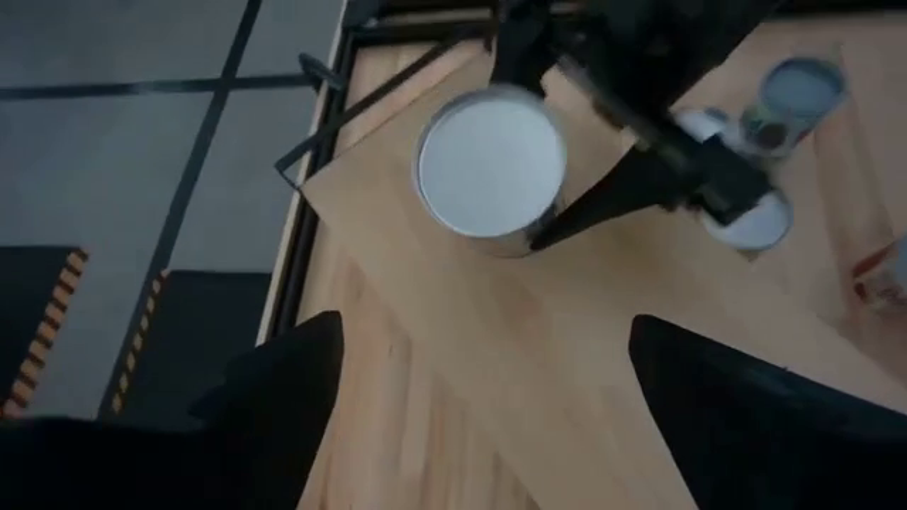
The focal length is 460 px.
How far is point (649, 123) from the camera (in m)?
0.206
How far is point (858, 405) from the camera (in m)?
0.065
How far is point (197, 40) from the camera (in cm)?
204.5
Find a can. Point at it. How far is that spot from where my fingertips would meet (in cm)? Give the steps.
Where the fingertips would meet: pixel (499, 340), depth ≈ 11.0 cm
Can: pixel (489, 162), depth ≈ 19.9 cm
Ahead = object depth - fingertip depth = 19.9 - 11.0 = 8.9 cm
Right of the fingertips ≈ 0.4 cm
Down from the fingertips ≈ -6.1 cm
Distance = √(ahead² + right² + down²) = √(8.9² + 0.4² + (-6.1)²) = 10.8 cm
